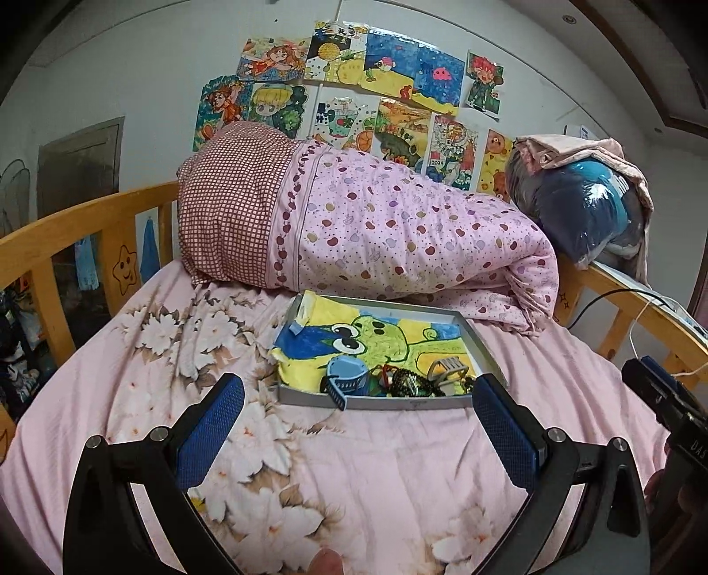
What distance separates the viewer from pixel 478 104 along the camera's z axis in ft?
3.314

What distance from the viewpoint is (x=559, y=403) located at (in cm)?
35.0

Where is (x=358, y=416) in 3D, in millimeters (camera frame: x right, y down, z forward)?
(4, 151, 324)

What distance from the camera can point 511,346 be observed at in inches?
20.03

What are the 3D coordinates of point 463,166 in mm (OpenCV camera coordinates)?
(540, -657, 1167)

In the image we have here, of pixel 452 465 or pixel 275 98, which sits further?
pixel 275 98

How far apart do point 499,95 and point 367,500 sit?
167.0cm

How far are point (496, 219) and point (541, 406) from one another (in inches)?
15.52

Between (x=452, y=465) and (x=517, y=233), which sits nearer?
(x=452, y=465)

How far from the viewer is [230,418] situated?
9.3 cm

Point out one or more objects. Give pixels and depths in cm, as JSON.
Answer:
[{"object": "blue watch", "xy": [348, 376], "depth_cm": 33.8}, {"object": "rolled quilt", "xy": [398, 239], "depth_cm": 51.0}, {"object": "tray", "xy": [390, 401], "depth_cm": 33.0}, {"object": "bed", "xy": [376, 465], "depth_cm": 26.0}, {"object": "frog drawing", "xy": [376, 343], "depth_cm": 47.6}]

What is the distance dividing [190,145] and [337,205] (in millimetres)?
944

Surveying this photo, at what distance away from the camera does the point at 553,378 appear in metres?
0.410

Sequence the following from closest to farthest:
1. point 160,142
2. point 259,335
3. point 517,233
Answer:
point 259,335 → point 517,233 → point 160,142

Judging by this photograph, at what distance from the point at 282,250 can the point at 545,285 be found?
596mm

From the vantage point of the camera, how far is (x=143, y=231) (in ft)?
3.292

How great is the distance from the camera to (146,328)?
0.360 meters

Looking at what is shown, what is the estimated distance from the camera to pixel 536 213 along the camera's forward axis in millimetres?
653
